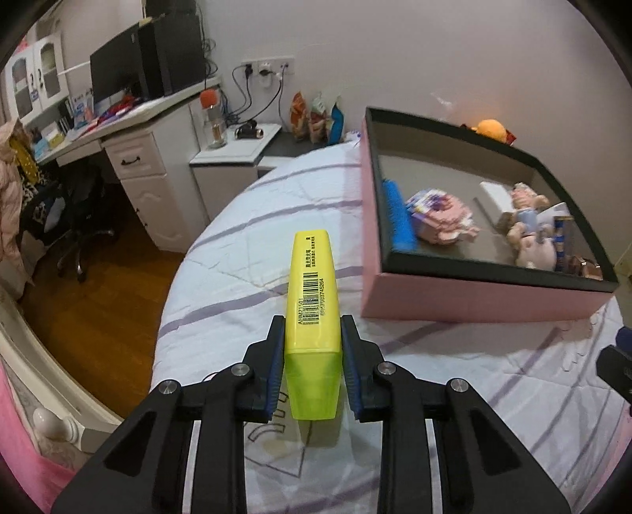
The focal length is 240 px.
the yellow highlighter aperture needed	2.5 cm.
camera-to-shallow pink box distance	10.5 cm.
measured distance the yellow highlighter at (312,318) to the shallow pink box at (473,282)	8.5 cm.
